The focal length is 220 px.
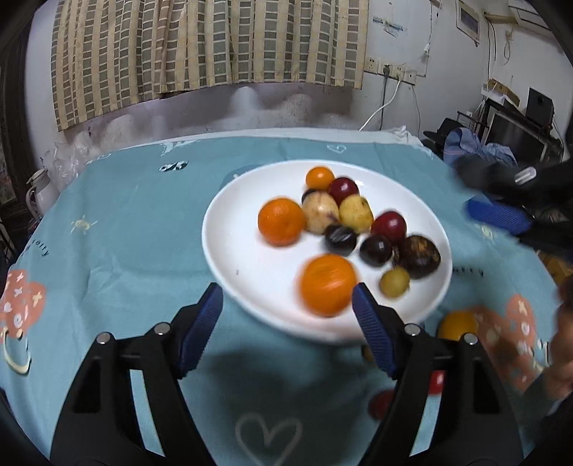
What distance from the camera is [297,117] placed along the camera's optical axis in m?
0.922

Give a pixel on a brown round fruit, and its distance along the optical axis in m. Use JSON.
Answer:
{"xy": [421, 256], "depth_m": 0.171}

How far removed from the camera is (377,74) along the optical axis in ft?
2.668

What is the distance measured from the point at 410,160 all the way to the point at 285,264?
1.202 feet

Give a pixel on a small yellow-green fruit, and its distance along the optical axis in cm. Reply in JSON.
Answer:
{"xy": [394, 282], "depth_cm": 15.7}

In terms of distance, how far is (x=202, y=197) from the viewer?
0.272m

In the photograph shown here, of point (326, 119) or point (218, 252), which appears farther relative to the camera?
point (326, 119)

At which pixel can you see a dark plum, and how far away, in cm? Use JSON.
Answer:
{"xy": [375, 250], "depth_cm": 18.4}

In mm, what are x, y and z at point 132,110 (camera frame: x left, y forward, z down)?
(694, 706, -527)

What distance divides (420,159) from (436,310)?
1.175 ft

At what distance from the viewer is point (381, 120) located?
959 mm

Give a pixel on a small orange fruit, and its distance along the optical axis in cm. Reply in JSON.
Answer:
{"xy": [319, 177], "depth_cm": 26.5}

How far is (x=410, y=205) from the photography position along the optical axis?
0.818 ft

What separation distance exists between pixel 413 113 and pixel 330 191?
1.128 m

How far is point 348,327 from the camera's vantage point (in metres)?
0.144

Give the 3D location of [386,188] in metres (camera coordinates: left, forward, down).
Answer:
(-0.137, 0.277, -0.055)

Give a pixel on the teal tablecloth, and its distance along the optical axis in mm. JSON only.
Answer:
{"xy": [125, 222], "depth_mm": 228}

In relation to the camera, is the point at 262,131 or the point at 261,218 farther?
the point at 262,131

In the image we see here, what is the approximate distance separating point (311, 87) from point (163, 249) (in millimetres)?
937

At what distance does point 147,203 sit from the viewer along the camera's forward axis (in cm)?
25.9

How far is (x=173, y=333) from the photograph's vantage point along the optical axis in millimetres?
69
